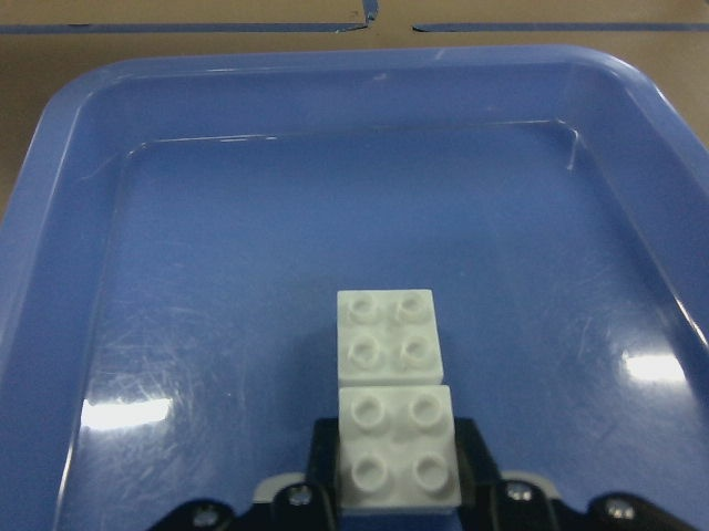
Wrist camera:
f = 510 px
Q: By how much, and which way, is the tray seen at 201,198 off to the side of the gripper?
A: From here, 3.1 in to the left.
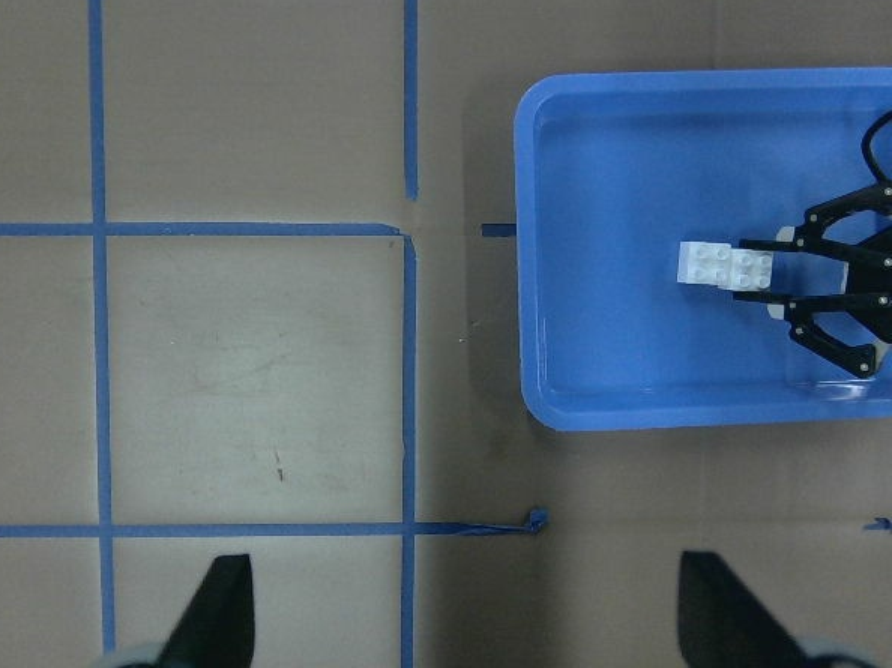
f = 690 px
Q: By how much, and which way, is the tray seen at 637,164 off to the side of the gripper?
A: From here, 6.3 in to the right.
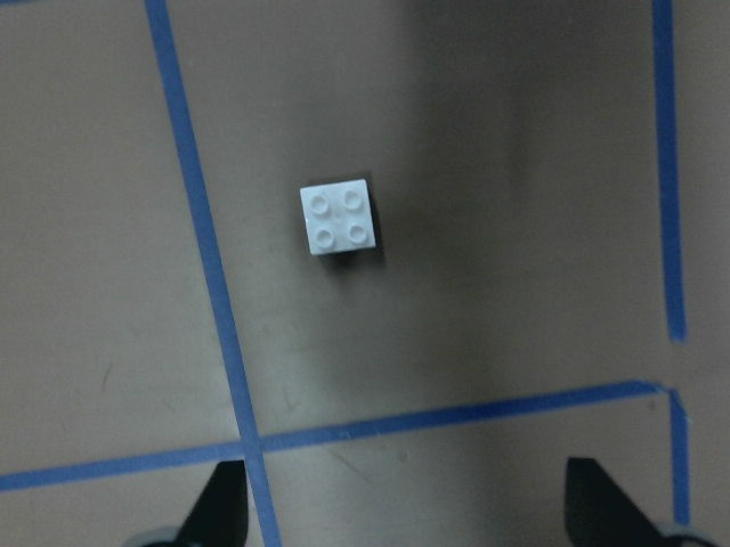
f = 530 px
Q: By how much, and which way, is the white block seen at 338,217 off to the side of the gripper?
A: From here, 1.1 in to the left.
